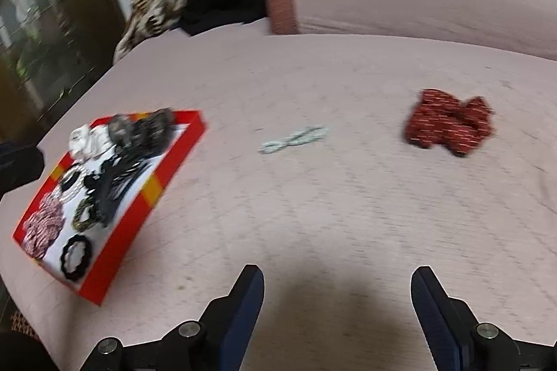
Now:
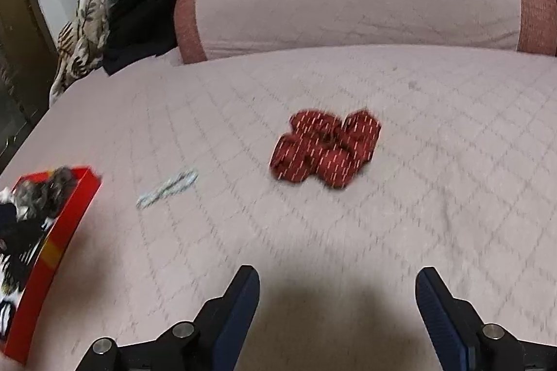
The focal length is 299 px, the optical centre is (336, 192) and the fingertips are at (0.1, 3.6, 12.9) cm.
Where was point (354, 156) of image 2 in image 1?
[480, 132]
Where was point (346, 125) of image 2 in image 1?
[468, 107]
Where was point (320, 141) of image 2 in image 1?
[446, 116]
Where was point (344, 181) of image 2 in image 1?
[466, 151]
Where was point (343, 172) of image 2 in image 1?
[468, 143]
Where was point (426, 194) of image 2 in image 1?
[528, 170]
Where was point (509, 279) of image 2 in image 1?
out of view
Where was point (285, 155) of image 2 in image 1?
[420, 122]
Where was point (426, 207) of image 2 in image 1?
[528, 180]
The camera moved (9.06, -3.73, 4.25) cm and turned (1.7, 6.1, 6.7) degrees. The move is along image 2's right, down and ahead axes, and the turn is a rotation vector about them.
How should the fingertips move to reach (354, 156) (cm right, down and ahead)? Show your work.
In image 1: (480, 132)
Lens distortion: too large to triangulate
Depth by eye ≈ 24.0 cm
Right of the camera = (x − centre x) × depth / focal length = (354 − 336) × 24.0 / 299 = 1.4 cm
Down from the camera = (y − centre y) × depth / focal length = (156 − 192) × 24.0 / 299 = -2.9 cm
From the fingertips = (right, down, depth) − fingertips = (1.4, -2.9, 24.0) − (0.1, 3.6, 12.9) = (1.3, -6.5, 11.1) cm
Between the fingers? no
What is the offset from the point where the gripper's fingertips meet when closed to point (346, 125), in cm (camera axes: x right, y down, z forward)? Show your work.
In image 1: (468, 107)
Lens distortion: too large to triangulate
Depth by eye ≈ 26.4 cm
Right of the camera = (x − centre x) × depth / focal length = (346 − 336) × 26.4 / 299 = 0.9 cm
Down from the camera = (y − centre y) × depth / focal length = (125 − 192) × 26.4 / 299 = -5.9 cm
From the fingertips = (right, down, depth) − fingertips = (0.9, -5.9, 26.4) − (0.1, 3.6, 12.9) = (0.8, -9.5, 13.5) cm
Between the fingers? no
